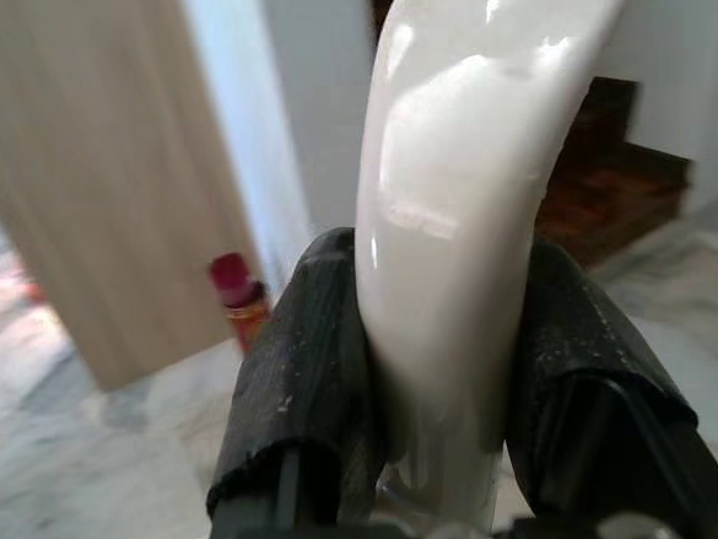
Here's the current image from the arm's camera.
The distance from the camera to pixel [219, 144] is 1.03 meters.
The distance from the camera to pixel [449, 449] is 0.07 meters.
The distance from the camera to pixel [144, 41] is 0.89 meters.
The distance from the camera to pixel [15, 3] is 0.81 meters.
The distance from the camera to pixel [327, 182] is 0.73 meters.
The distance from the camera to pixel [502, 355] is 0.06 meters.
